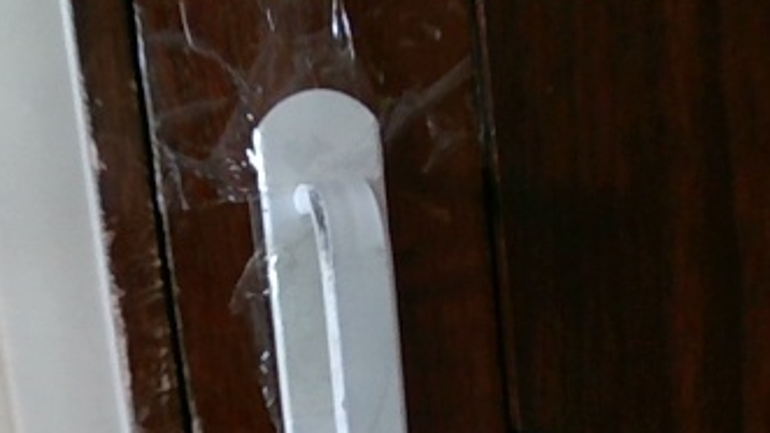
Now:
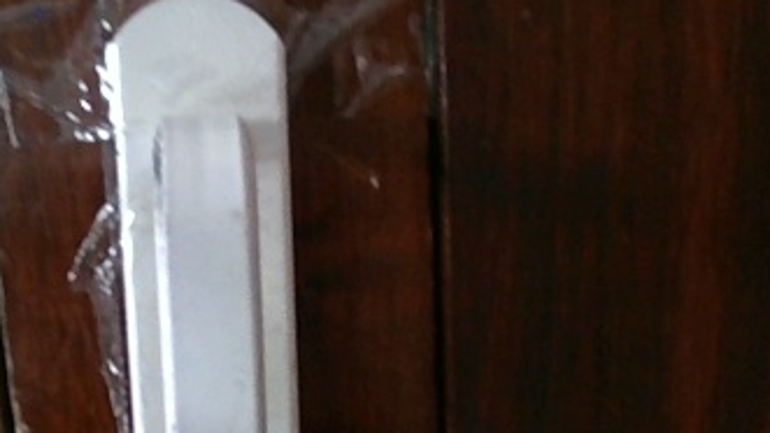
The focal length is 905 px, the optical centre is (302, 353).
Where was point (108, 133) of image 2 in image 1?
[255, 196]
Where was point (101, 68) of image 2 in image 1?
[248, 149]
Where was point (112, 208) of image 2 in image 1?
[261, 251]
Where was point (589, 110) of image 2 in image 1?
[598, 155]
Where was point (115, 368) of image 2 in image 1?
[266, 370]
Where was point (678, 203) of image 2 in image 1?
[666, 219]
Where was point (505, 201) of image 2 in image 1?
[542, 226]
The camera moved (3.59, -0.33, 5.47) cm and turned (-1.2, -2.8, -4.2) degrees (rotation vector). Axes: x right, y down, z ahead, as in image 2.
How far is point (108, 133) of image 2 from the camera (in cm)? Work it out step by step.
Match in image 1: (255, 196)
Lens distortion: small
Corrected for the turn = (255, 196) rotated by (1.2, 2.8, 4.2) degrees = (311, 175)
Shift in x = 311 - 108 = 203 px
Pixels from centre = 311 - 302 = 9 px
Depth = (focal length · move right - pixels from centre · move ahead) / shift = (905 · 3.59 - 9 · 5.47) / 203 = (3248.95 - 49.23) / 203 = 3199.72 / 203 = 15.8 cm
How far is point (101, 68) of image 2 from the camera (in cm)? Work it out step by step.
Match in image 1: (248, 149)
Lens distortion: small
Corrected for the turn = (248, 149) rotated by (1.2, 2.8, 4.2) degrees = (308, 127)
Shift in x = 308 - 101 = 207 px
Pixels from centre = 308 - 302 = 6 px
Depth = (focal length · move right - pixels from centre · move ahead) / shift = (905 · 3.59 - 6 · 5.47) / 207 = (3248.95 - 32.82) / 207 = 3216.13 / 207 = 15.5 cm
